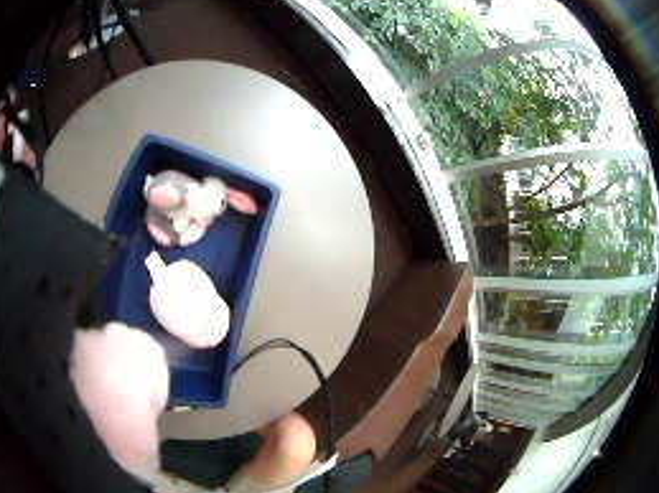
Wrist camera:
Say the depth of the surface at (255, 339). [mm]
376
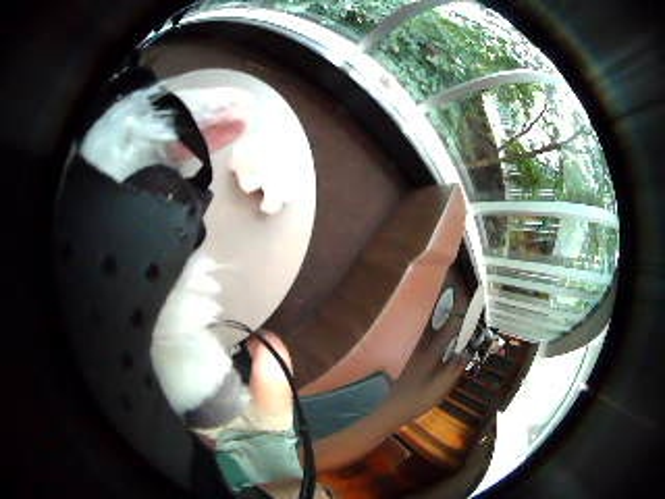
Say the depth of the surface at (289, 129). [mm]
376
